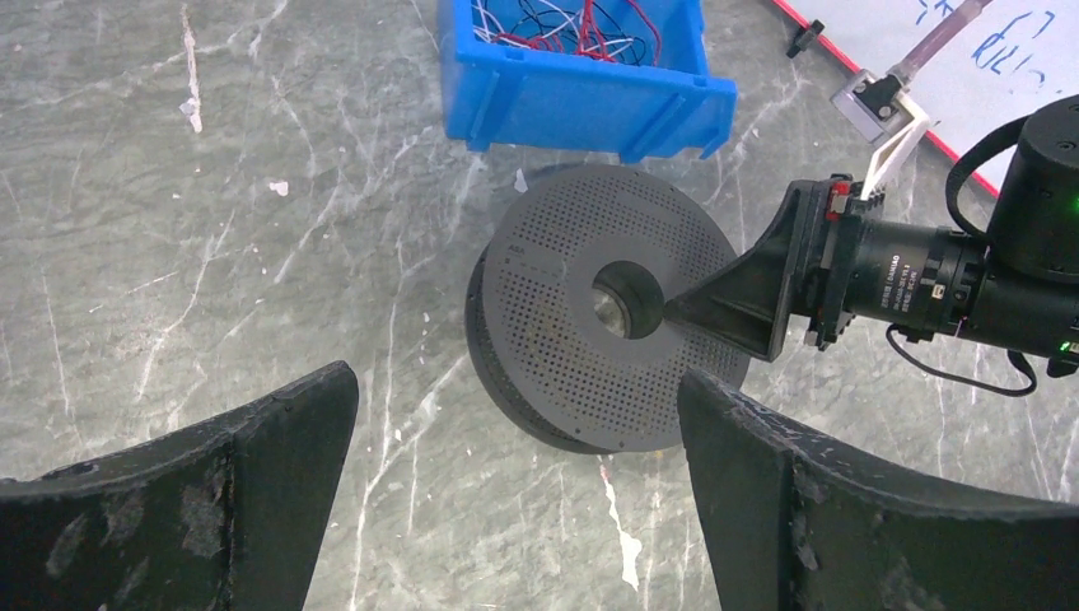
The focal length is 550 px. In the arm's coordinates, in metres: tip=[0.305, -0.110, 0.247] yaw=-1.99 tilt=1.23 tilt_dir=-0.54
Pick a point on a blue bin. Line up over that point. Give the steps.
Blue bin: pixel (537, 98)
Going straight down, the gripper lands at: (414, 444)
Gap right in the image ~ 0.058 m
Gap up in the image ~ 0.233 m
Image right, in the arm's axes = (cos(yaw), sin(yaw)) = (cos(-1.99), sin(-1.99)) = (-0.407, -0.913)
Image up, in the arm's axes = (-sin(yaw), cos(yaw)) = (0.913, -0.407)
Move = gap right * image right + gap up * image up = 0.058 * (-0.407, -0.913) + 0.233 * (0.913, -0.407) = (0.189, -0.148) m
Target = tip + move = (0.305, -0.110) + (0.189, -0.148) = (0.494, -0.258) m
Distance to move = sqrt(0.189**2 + (-0.148)**2) = 0.240 m
Lined up already (within 0.02 m)? 0.240 >= 0.02, so no
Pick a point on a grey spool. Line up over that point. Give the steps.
Grey spool: pixel (605, 229)
Going straight down, the gripper lands at: (414, 444)
Gap right in the image ~ 0.110 m
Gap up in the image ~ 0.142 m
Image right, in the arm's axes = (cos(yaw), sin(yaw)) = (cos(-1.99), sin(-1.99)) = (-0.407, -0.913)
Image up, in the arm's axes = (-sin(yaw), cos(yaw)) = (0.913, -0.407)
Move = gap right * image right + gap up * image up = 0.110 * (-0.407, -0.913) + 0.142 * (0.913, -0.407) = (0.085, -0.158) m
Target = tip + move = (0.305, -0.110) + (0.085, -0.158) = (0.390, -0.268) m
Distance to move = sqrt(0.085**2 + (-0.158)**2) = 0.179 m
Lined up already (within 0.02 m)? 0.179 >= 0.02, so no
